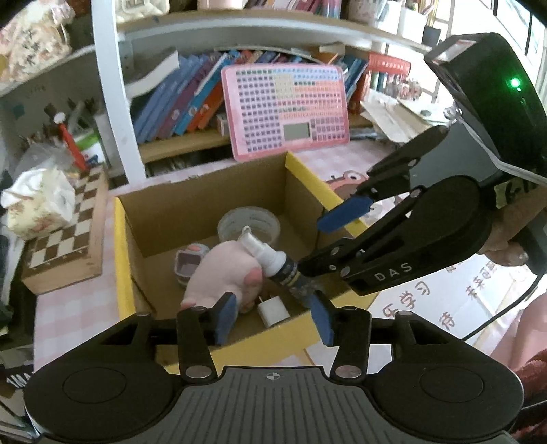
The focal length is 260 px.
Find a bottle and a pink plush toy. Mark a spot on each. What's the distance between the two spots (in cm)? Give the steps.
Bottle: at (278, 267), depth ≈ 26.6 cm
Pink plush toy: at (226, 268), depth ≈ 25.2 cm
Gap in the image plane ≈ 5.1 cm
Depth gap = 26.6 − 25.2 = 1.4 cm
Distance = √(gap in the image plane² + depth gap²) = √(5.1² + 1.4²) = 5.3 cm
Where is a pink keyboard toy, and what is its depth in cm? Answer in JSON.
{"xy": [280, 107], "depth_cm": 52.6}
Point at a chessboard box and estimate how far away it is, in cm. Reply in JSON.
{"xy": [80, 270], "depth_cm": 29.4}
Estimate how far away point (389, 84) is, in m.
0.672
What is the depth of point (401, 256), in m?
0.108
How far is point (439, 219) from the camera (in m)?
0.102
